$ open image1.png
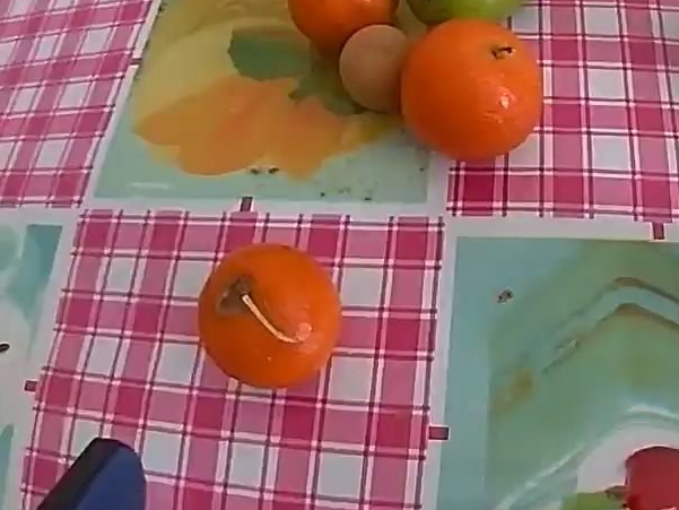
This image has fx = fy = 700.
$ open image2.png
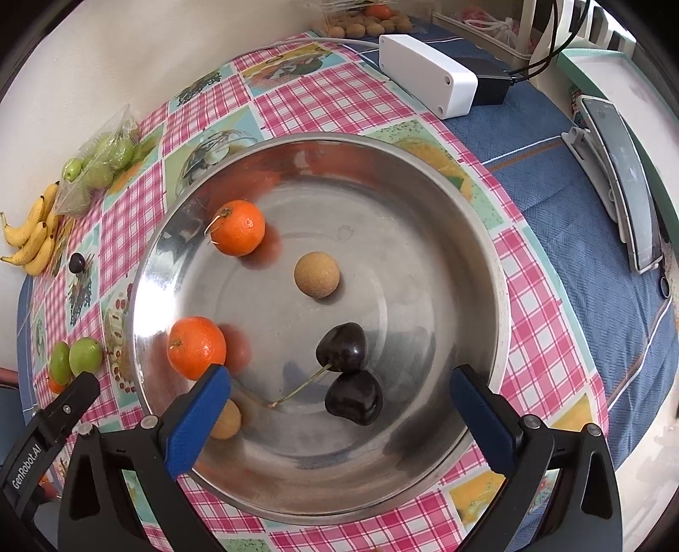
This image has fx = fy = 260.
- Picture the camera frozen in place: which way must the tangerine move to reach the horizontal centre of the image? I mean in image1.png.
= left
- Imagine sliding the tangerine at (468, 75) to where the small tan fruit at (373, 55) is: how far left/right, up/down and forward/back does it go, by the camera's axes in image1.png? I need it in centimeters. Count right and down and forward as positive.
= -2.7, -1.2, 2.2
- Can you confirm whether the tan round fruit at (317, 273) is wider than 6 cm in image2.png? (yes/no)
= No.
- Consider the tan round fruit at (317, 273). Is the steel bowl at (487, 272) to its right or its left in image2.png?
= right
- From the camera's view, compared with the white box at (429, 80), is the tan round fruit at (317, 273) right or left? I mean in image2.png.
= left
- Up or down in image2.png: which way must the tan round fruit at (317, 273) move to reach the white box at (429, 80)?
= up
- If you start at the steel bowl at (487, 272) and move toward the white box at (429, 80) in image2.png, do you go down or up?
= up
